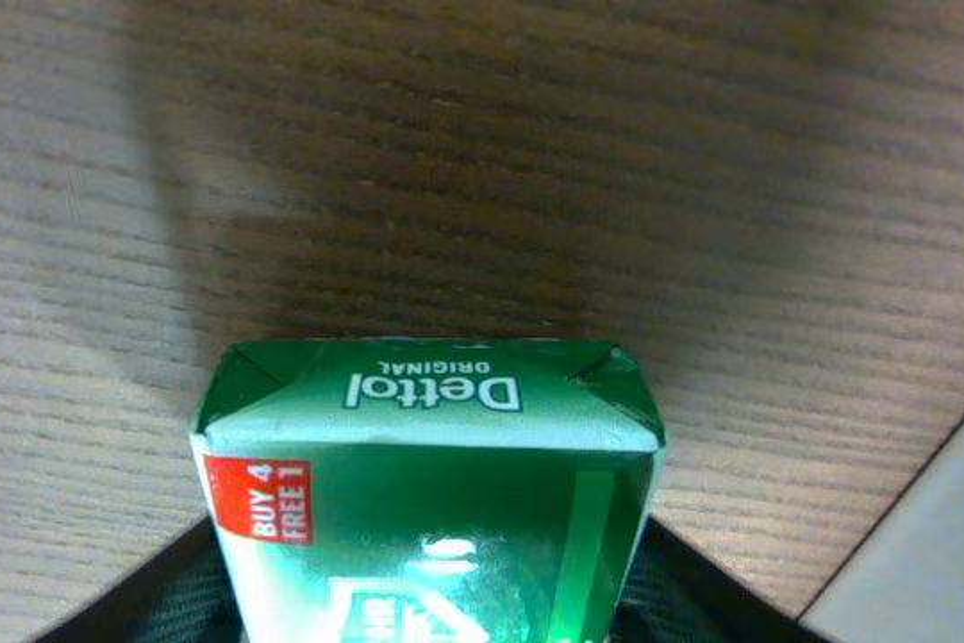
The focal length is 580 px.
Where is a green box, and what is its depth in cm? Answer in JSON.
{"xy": [431, 467], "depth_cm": 6.4}
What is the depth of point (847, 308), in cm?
8.4
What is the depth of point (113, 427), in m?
0.095
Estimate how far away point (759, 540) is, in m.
0.110
